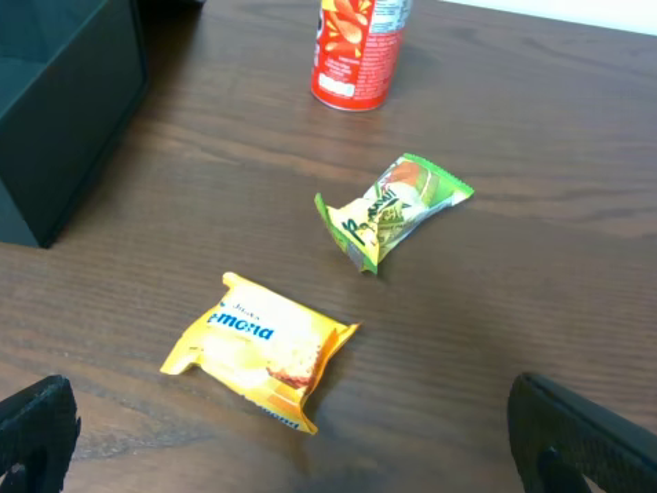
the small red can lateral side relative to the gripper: Right.
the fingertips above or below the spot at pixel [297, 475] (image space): Above.
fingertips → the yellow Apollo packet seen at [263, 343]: 4 inches.
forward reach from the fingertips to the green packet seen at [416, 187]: 8 inches.
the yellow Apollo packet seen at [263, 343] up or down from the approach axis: Down.
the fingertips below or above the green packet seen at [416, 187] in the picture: Below.
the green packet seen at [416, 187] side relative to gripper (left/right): Right.
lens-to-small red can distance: 12 inches.
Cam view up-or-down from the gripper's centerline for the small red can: Up.
